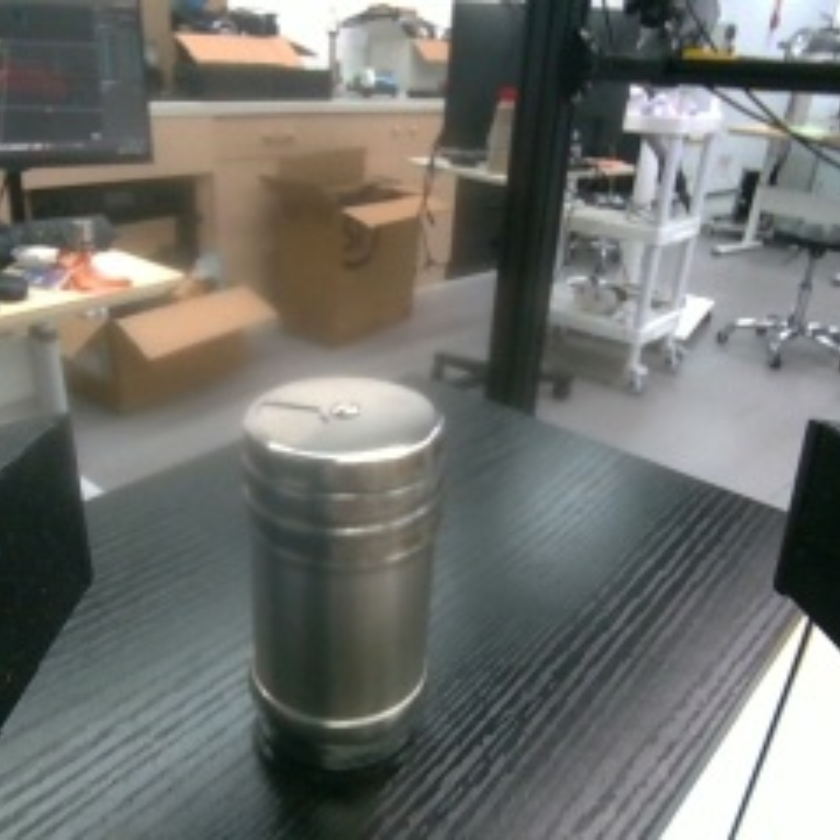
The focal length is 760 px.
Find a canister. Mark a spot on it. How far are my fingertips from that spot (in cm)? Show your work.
Where the fingertips would meet: pixel (419, 472), depth ≈ 11.4 cm
Canister: pixel (344, 572), depth ≈ 14.5 cm
Forward = object depth - fingertip depth = 14.5 - 11.4 = 3.1 cm
Right of the fingertips ≈ -1.2 cm
Down from the fingertips ≈ 2.1 cm
Total distance = √(forward² + right² + down²) = √(3.1² + (-1.2)² + 2.1²) = 3.9 cm
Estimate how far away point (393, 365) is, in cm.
269.8
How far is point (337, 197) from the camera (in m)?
2.68
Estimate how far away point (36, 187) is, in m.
2.26
